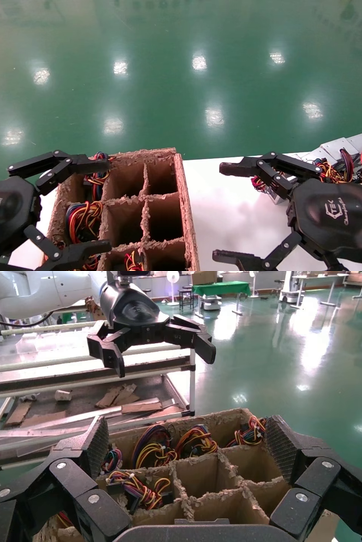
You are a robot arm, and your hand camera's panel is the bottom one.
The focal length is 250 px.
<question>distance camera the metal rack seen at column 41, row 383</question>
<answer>The metal rack seen at column 41, row 383 sits about 102.6 cm away.</answer>
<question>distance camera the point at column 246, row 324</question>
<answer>The point at column 246, row 324 sits about 491.6 cm away.</answer>
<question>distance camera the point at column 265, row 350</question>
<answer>The point at column 265, row 350 sits about 374.1 cm away.</answer>
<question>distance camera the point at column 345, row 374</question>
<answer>The point at column 345, row 374 sits about 302.5 cm away.</answer>
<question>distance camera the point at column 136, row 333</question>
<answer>The point at column 136, row 333 sits about 32.9 cm away.</answer>
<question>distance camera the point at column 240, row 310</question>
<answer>The point at column 240, row 310 sits about 589.7 cm away.</answer>
